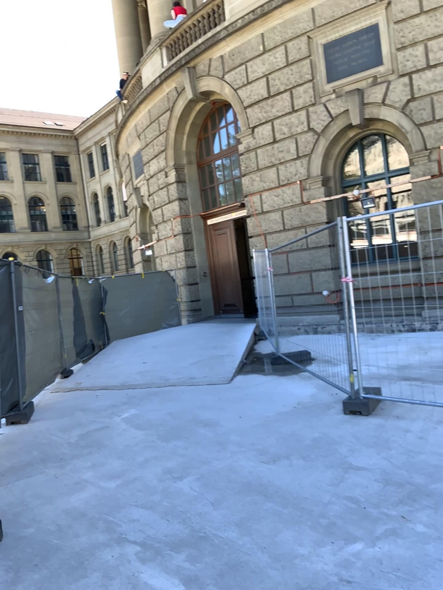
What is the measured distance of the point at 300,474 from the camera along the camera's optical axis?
3518mm

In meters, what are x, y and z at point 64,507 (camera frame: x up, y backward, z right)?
(-1.46, -3.36, -1.07)

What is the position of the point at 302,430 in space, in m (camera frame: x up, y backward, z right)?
(-1.25, -4.47, 0.72)

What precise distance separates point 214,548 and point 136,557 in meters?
0.42

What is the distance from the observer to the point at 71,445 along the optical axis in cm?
470

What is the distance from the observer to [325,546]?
8.42ft

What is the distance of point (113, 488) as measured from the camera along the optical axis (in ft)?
11.8

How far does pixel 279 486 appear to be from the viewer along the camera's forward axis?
11.0ft

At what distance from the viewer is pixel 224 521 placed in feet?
9.66

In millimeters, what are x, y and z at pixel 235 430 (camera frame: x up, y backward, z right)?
(-1300, -4656, 122)

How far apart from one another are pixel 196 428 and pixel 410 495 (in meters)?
2.30

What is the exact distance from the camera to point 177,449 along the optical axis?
4324 mm

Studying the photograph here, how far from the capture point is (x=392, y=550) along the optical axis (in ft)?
8.12

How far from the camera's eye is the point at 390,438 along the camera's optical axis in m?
4.07
